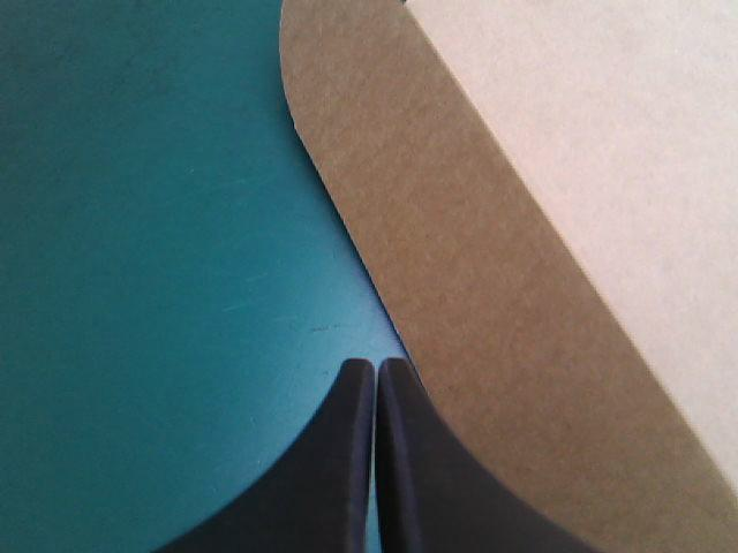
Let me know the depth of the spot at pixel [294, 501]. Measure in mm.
roughly 69mm
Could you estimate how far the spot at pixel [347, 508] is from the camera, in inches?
roughly 2.7in
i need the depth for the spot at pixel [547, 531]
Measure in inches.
roughly 2.5in
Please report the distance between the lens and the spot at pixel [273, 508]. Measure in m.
roughly 0.068m
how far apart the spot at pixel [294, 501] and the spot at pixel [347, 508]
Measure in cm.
roughly 0.7cm
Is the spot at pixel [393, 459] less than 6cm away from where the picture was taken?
no
